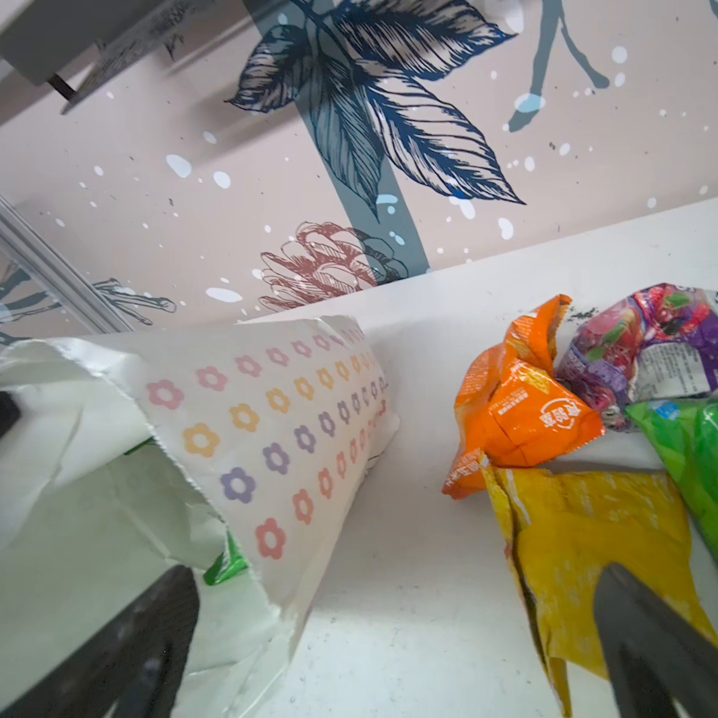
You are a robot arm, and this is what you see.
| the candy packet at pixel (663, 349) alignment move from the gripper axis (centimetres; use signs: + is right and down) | [16.5, 2.1] |
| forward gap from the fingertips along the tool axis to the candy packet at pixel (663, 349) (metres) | 0.164 |
